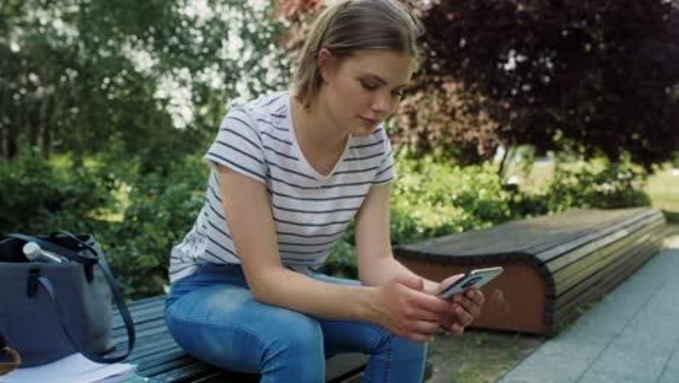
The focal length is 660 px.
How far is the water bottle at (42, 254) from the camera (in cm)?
170.6
